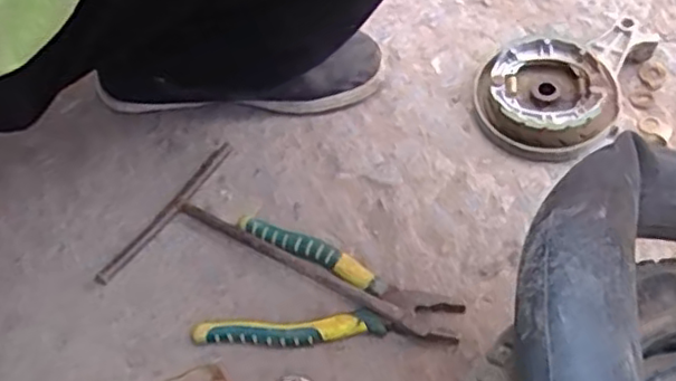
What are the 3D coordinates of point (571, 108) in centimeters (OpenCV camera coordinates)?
(20.0, -7.0, 58.9)

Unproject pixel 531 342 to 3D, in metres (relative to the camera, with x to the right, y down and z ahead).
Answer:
(0.076, 0.060, 0.273)

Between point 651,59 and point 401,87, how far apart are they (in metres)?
0.24

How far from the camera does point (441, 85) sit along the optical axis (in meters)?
0.65

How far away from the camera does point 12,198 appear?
619 mm

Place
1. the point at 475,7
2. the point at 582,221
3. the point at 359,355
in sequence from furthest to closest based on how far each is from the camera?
1. the point at 475,7
2. the point at 359,355
3. the point at 582,221

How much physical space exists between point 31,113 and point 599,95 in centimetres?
44.7

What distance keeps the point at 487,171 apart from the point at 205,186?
241 millimetres

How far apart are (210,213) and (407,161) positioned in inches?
6.79

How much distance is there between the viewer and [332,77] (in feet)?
2.02

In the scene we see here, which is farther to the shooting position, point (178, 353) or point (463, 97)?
point (463, 97)

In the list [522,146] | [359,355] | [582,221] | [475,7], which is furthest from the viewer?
[475,7]

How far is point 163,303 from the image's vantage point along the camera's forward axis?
0.55 m

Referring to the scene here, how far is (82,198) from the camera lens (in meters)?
0.61

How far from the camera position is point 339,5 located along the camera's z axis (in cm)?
45.1

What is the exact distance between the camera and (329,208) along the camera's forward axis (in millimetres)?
586

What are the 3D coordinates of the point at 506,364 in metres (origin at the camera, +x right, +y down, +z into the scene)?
(0.078, 0.080, 0.318)

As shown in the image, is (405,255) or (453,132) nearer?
(405,255)

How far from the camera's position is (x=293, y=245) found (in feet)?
1.81

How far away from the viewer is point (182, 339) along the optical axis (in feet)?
1.74

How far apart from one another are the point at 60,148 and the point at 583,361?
0.53 metres

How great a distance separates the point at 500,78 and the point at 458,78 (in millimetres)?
52

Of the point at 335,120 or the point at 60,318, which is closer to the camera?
the point at 60,318
